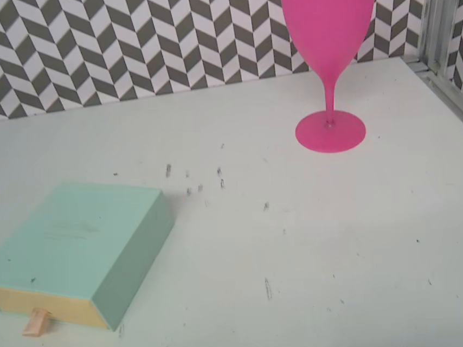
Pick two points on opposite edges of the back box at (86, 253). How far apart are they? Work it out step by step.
Actual span ≈ 10.3 cm
Edge pixels: (25, 220), (141, 284)
Span in the image = √((141 - 25)² + (284 - 220)²) = 132 px
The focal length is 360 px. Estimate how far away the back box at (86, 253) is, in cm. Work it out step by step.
Depth = focal length · actual span / span in the image = 360 · 10.3 / 132 = 28.1 cm
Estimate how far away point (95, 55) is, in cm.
50.4
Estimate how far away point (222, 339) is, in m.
0.241
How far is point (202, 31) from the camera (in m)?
0.508
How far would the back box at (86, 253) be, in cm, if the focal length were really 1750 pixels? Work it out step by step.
Depth = focal length · actual span / span in the image = 1750 · 10.3 / 132 = 136.6 cm
